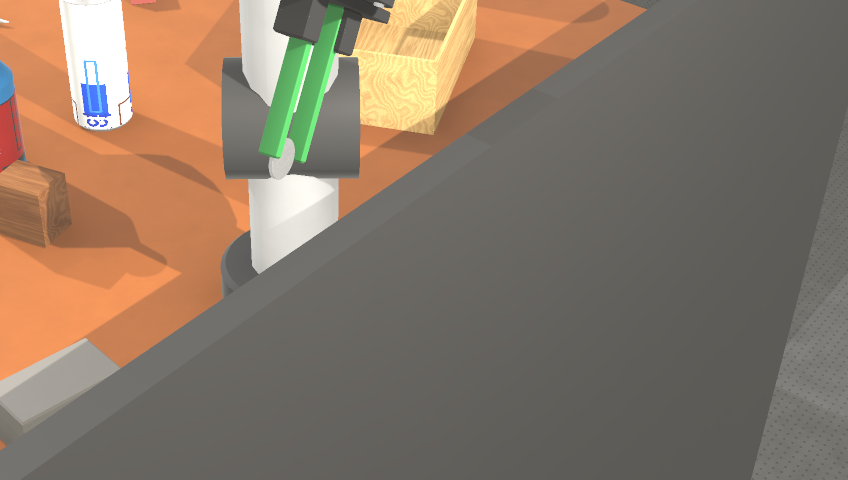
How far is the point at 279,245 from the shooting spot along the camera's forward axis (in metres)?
0.98

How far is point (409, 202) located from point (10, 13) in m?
0.83

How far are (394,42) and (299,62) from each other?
80.5 cm

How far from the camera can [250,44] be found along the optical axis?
89.0 cm

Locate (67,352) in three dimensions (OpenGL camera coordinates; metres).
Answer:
(-0.245, -0.077, -0.920)

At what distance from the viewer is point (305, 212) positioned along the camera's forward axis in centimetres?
96.5

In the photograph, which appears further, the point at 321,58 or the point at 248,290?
the point at 248,290

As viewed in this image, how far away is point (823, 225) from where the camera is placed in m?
2.67

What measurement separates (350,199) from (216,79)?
247mm

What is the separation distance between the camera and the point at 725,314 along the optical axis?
133.0cm

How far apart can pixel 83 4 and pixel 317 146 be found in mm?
350

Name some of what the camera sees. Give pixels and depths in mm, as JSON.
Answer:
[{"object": "coin", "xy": [282, 162], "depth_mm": 614}]

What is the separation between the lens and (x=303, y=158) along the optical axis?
2.043 ft

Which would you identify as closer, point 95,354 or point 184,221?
point 95,354

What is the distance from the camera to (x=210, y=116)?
126.2 cm

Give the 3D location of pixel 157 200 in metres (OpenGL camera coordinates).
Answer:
(-0.228, 0.034, -1.146)

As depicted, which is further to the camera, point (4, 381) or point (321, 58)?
point (4, 381)

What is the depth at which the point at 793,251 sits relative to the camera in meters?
1.45
